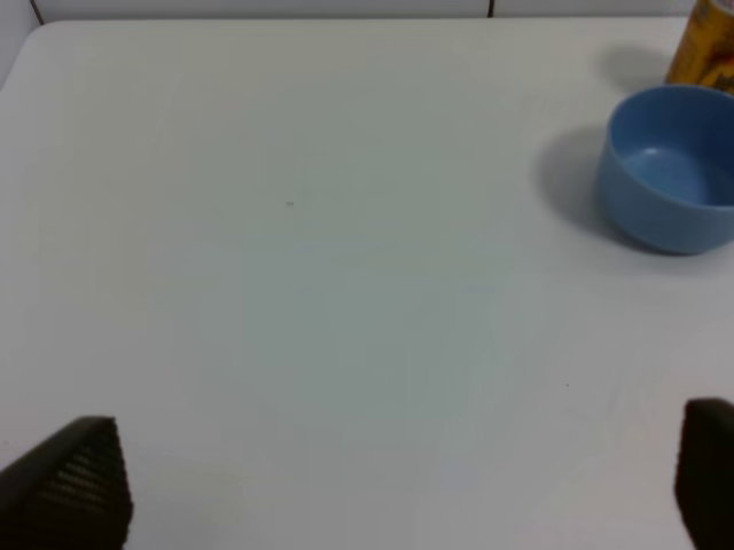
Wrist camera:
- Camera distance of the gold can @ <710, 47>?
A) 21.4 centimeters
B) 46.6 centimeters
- B)
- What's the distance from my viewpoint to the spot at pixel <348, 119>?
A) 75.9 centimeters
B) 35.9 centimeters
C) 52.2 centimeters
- C)
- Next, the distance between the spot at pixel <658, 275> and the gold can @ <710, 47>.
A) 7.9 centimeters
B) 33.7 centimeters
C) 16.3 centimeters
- C)
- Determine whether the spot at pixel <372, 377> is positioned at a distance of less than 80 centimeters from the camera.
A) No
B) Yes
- B)
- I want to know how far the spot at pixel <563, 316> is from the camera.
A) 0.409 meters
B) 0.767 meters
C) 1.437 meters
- A)
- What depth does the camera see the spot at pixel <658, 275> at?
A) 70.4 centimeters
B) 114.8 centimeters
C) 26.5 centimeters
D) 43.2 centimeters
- D)
